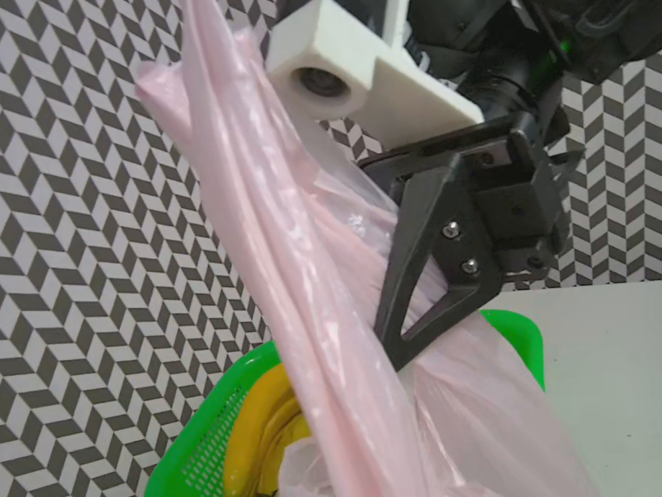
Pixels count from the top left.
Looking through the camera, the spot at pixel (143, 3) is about 29 inches away.
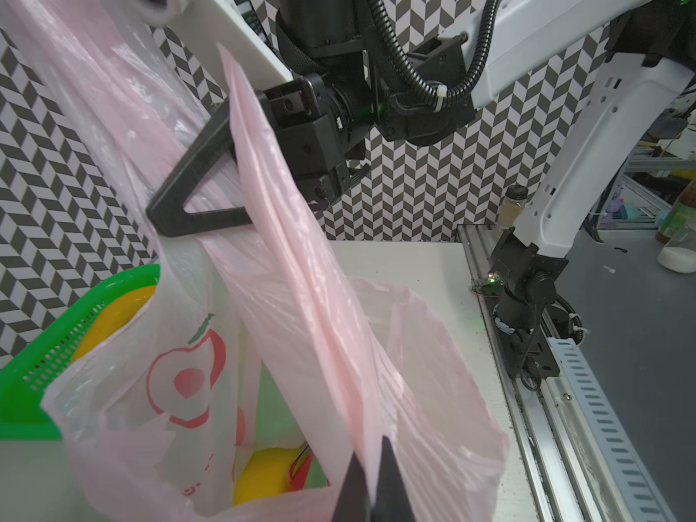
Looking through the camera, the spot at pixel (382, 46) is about 8 inches away.
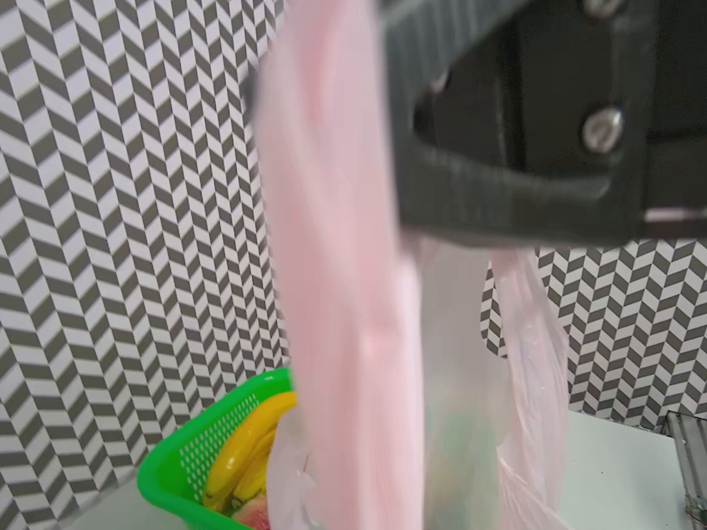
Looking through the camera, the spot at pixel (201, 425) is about 20 inches away.
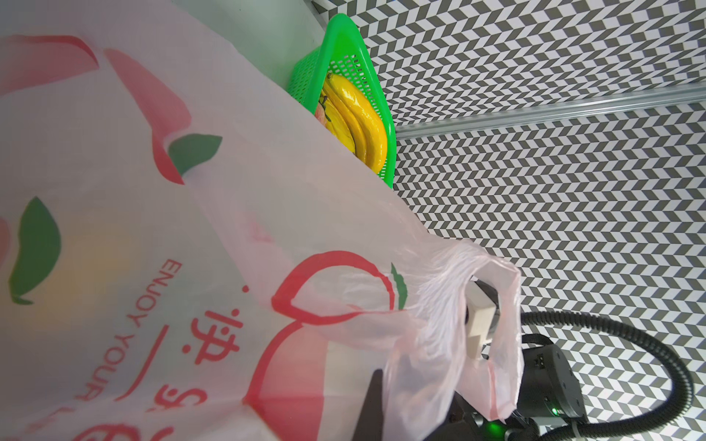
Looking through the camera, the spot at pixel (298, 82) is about 14 inches away.
